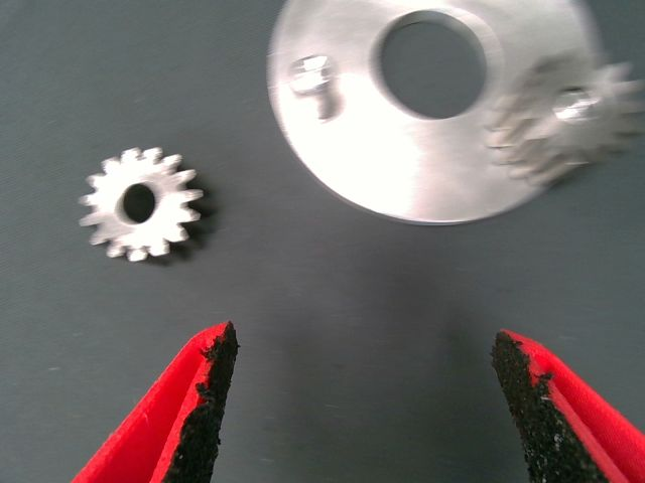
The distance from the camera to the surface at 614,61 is 16.9 cm.
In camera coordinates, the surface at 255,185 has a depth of 16.2 cm.
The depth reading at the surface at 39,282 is 15.7 cm.
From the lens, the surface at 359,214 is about 16.0 cm away.
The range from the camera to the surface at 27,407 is 15.0 cm.
